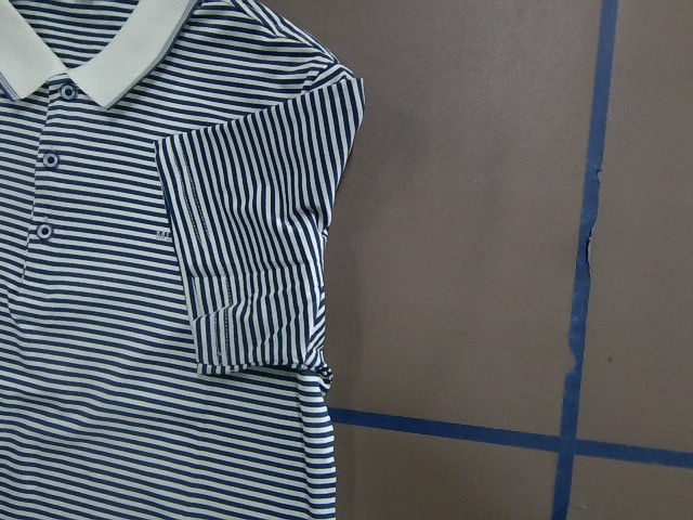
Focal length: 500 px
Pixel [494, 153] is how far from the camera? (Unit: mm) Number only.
330
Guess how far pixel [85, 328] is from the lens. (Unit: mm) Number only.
345
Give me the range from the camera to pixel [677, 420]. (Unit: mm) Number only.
312
